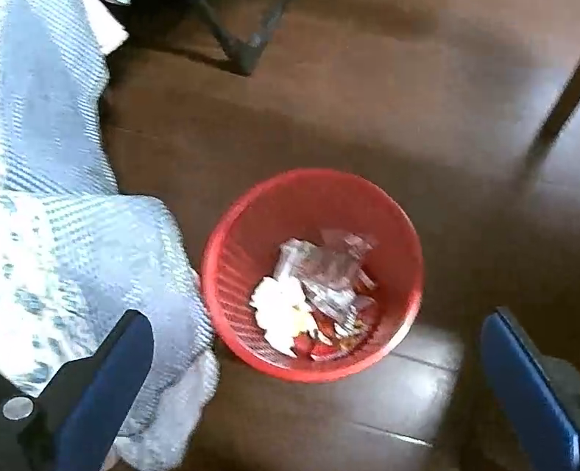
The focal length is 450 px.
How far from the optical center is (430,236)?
0.605 meters

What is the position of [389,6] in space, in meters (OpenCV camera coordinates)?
(0.181, -0.418, 0.745)

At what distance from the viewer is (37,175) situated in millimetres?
345

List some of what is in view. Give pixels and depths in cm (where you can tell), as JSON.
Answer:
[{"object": "dark wood floor", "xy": [391, 102], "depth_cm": 68.0}, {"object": "red mesh wastebasket", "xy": [312, 275]}]

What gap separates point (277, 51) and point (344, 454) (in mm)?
643

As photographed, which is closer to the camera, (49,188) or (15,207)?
(15,207)

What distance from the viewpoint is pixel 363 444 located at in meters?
0.530

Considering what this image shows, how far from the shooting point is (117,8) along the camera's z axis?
85.1 centimetres

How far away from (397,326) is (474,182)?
320 mm

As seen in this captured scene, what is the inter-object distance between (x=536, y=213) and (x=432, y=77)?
0.914 feet

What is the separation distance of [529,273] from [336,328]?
0.937ft

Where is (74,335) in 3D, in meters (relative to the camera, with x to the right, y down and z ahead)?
(-0.145, 0.070, 0.276)

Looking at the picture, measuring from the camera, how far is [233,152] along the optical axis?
69.2 cm

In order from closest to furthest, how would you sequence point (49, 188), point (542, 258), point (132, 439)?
point (132, 439)
point (49, 188)
point (542, 258)

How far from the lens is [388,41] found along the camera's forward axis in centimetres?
71.9

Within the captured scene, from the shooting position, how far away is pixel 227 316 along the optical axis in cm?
44.7

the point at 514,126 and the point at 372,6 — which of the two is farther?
the point at 372,6

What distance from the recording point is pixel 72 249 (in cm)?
30.7
